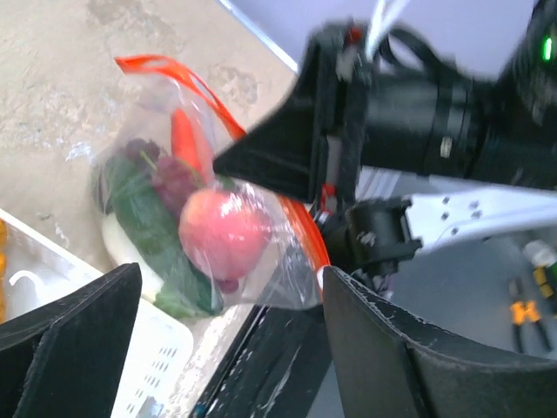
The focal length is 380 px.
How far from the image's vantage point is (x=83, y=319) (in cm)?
9.2

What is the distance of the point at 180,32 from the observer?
1.806ft

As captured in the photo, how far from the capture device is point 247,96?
575mm

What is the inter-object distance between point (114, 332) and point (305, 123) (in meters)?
0.154

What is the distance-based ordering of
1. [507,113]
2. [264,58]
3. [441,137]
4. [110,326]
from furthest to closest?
1. [264,58]
2. [441,137]
3. [507,113]
4. [110,326]

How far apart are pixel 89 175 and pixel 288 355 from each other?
328mm

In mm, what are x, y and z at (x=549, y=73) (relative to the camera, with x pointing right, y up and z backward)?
(94, 47, -138)

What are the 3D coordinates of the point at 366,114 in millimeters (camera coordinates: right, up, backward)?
(44, 47, -192)

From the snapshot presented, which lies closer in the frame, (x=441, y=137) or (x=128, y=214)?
(x=441, y=137)

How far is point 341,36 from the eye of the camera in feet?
0.608

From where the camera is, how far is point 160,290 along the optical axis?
33.9 cm

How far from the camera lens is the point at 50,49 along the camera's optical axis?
1.463 feet

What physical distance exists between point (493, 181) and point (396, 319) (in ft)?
0.470

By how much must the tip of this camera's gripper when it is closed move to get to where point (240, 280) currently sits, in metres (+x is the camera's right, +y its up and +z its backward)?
(-0.011, -0.031, -0.145)

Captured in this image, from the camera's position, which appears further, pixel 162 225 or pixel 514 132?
pixel 162 225

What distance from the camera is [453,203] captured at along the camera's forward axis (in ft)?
1.367

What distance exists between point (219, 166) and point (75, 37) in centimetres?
35.8

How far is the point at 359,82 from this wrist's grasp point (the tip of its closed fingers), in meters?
0.108

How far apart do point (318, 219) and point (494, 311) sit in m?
0.382

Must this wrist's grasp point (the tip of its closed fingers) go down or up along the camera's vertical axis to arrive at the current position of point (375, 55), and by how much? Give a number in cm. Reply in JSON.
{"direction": "up", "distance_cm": 9.8}

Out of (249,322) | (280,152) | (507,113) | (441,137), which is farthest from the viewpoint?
(249,322)

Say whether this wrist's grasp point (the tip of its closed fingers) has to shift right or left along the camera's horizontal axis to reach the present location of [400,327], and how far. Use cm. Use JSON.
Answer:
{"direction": "right", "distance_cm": 4.6}

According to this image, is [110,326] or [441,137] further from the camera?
[441,137]

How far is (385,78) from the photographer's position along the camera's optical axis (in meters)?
0.200

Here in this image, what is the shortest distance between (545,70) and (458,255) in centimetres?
60.6

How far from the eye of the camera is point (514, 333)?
695 mm

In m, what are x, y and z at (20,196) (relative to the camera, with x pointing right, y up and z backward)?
(-0.278, 0.014, -0.381)
